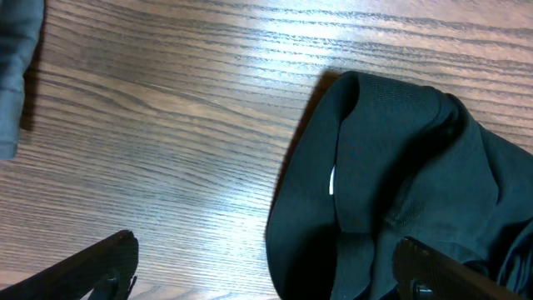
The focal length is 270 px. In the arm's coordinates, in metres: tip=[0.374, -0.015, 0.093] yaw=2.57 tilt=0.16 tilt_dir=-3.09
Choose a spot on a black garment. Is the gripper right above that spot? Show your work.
Black garment: at (402, 202)
Going straight down, the gripper lands at: (247, 148)
Gap right in the image ≈ 0.110 m
Gap up in the image ≈ -0.038 m
Image right, in the arm's axes = (cos(yaw), sin(yaw)) = (cos(2.57), sin(2.57)) = (-0.841, 0.541)
Image up, in the arm's axes = (-sin(yaw), cos(yaw)) = (-0.541, -0.841)
Move = gap right × image right + gap up × image up = 0.110 × (-0.841, 0.541) + (-0.038) × (-0.541, -0.841) = (-0.072, 0.091) m
New position = tip + move = (0.374, -0.015) + (-0.072, 0.091) = (0.302, 0.076) m
Distance to move = √((-0.072)² + 0.091²) = 0.116 m
Lined up (within 0.02 m)? 0.116 ≥ 0.02, so no
